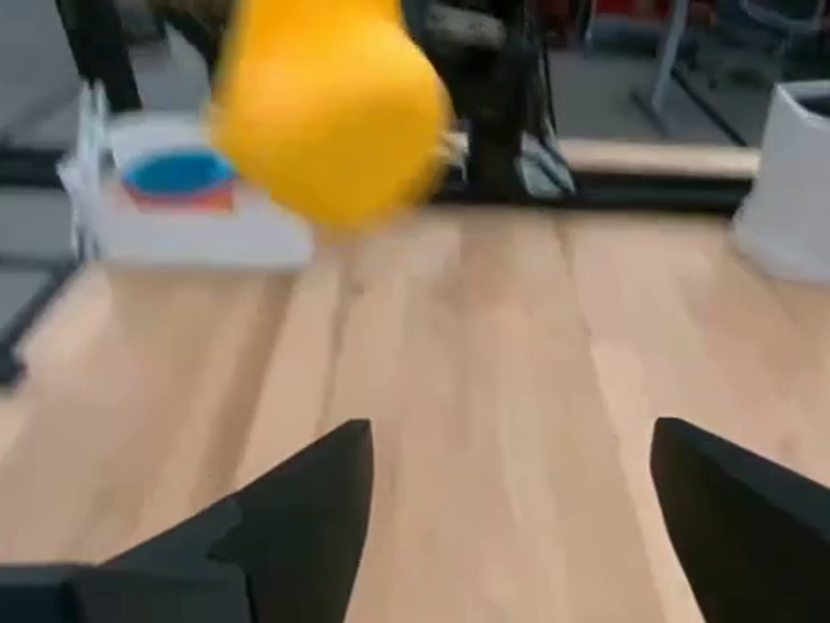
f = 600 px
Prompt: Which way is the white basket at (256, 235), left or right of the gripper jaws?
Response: Aligning the TCP with the white basket at (256, 235) requires a shift to the left.

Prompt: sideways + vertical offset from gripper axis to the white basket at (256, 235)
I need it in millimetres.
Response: To line the gripper up with the white basket at (256, 235) in its own frame, it should move 165mm to the left and 34mm down.

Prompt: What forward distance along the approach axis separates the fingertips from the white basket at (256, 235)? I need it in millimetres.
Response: The remaining forward travel before the fingers are even with the white basket at (256, 235) is 373mm.

